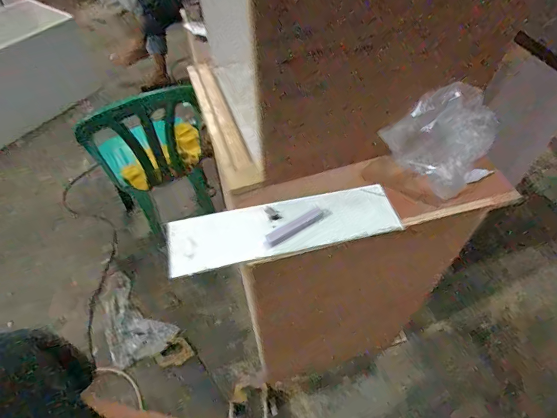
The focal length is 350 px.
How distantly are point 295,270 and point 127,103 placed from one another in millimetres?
811

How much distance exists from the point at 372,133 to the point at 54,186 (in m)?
0.72

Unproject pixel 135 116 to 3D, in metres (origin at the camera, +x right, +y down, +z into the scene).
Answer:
(-0.465, -0.303, 1.176)

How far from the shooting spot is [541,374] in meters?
0.51

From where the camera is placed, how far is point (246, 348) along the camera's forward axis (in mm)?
628

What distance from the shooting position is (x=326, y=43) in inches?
22.63

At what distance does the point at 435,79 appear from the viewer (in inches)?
25.45

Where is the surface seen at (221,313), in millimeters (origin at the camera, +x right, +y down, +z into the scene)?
(-102, 188, 636)

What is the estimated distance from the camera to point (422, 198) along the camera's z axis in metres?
0.72

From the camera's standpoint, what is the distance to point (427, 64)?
62.9 cm

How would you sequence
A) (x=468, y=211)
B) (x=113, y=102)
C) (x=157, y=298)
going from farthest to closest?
(x=113, y=102) → (x=468, y=211) → (x=157, y=298)

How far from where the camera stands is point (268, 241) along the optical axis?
646 mm

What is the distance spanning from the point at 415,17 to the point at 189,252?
0.56 metres

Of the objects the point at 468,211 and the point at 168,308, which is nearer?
the point at 168,308

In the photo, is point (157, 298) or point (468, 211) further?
point (468, 211)

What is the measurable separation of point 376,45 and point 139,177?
43.19 inches

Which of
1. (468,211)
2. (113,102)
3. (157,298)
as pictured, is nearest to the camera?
(157,298)

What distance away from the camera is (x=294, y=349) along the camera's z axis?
63.7 cm

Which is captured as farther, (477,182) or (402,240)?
(477,182)

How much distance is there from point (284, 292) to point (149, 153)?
3.010 feet

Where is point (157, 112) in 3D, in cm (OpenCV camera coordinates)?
(-39.6, -31.8, 117.6)

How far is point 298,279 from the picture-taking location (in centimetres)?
64.7

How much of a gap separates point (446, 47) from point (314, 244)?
1.393 ft
